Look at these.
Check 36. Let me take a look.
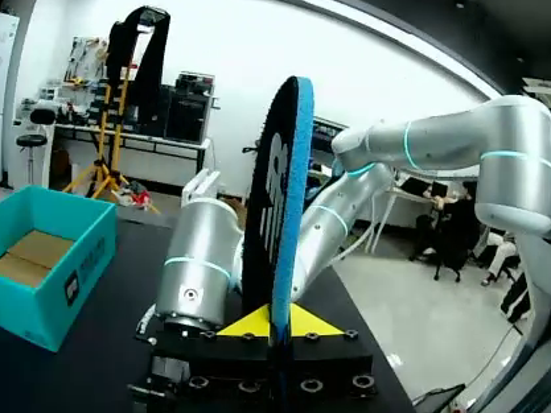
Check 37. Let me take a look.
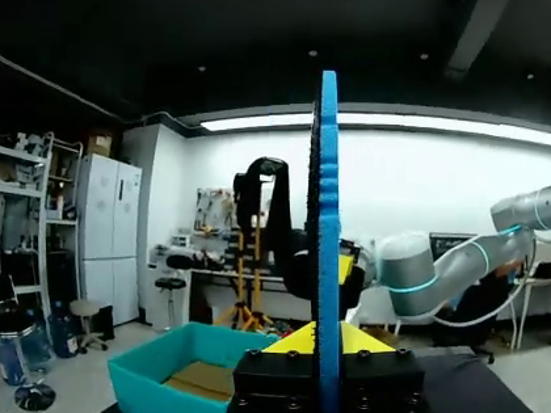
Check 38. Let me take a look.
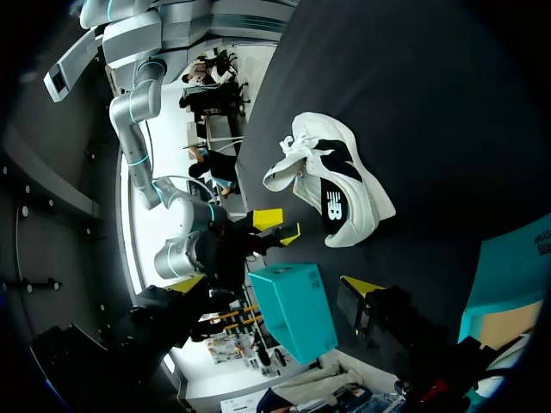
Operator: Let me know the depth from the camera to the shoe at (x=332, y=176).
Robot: The camera depth at the shoe at (x=332, y=176) is 0.24 m.
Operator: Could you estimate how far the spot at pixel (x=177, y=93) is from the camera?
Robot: From where the picture was taken, the spot at pixel (x=177, y=93) is about 3.60 m away.
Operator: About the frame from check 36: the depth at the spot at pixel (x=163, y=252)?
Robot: The depth of the spot at pixel (x=163, y=252) is 0.73 m.
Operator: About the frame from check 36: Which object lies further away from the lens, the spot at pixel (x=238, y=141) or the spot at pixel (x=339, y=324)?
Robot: Of the spot at pixel (x=238, y=141) and the spot at pixel (x=339, y=324), the one farther from the camera is the spot at pixel (x=238, y=141).
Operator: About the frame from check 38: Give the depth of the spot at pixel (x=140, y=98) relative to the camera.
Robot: The spot at pixel (x=140, y=98) sits 0.37 m from the camera.
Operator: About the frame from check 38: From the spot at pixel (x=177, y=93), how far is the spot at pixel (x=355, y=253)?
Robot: From the spot at pixel (x=177, y=93) to the spot at pixel (x=355, y=253) it is 5.35 m.
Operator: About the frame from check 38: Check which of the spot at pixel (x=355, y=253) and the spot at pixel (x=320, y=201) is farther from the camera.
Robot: Seen from the camera, of the spot at pixel (x=355, y=253) and the spot at pixel (x=320, y=201) the further one is the spot at pixel (x=355, y=253).
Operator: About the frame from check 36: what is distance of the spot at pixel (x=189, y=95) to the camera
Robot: From the lens, the spot at pixel (x=189, y=95) is about 2.35 m away.
